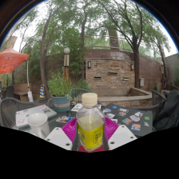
Could you estimate how far the surface at (x=106, y=32) is from the camera?
=> Approx. 9.1 feet
Does the surface at (x=46, y=41) appear deeper in the image than the surface at (x=96, y=34)? Answer yes or no.
=> No
Tell me the distance from the viewpoint to the surface at (x=117, y=41).
=> Approx. 9.4 feet
What's the camera's distance to the surface at (x=125, y=57)?
=> Approx. 9.8 feet
How far from the camera would you say the surface at (x=131, y=55) is?
=> Approx. 9.6 feet
Find the depth of the surface at (x=124, y=49).
=> Approx. 9.5 feet
